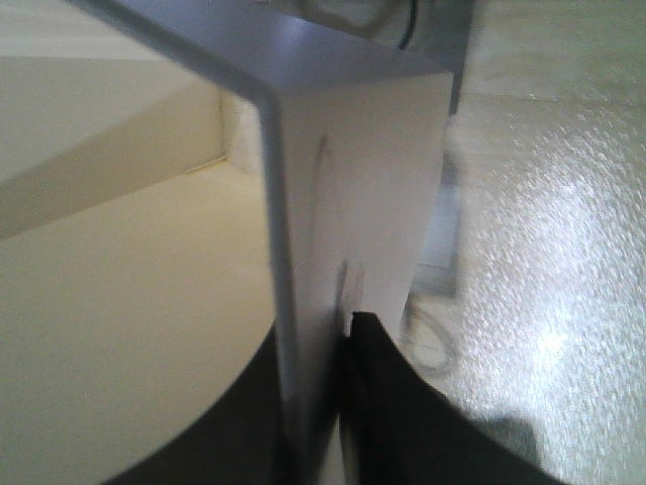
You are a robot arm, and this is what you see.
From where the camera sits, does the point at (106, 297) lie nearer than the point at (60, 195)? yes
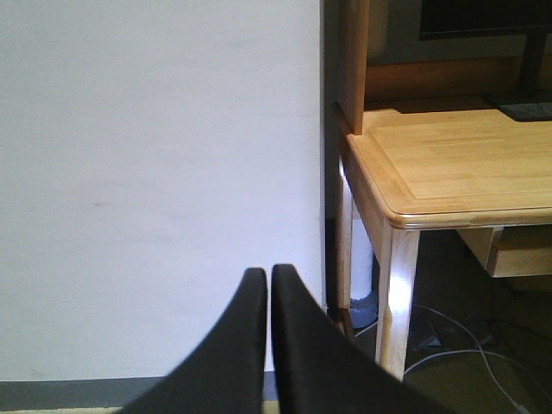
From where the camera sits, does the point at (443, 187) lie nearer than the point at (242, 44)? yes
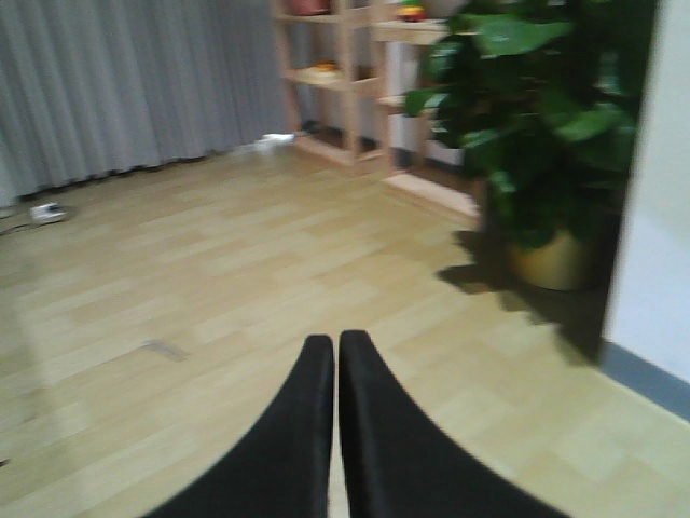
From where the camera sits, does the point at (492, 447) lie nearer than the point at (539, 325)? yes
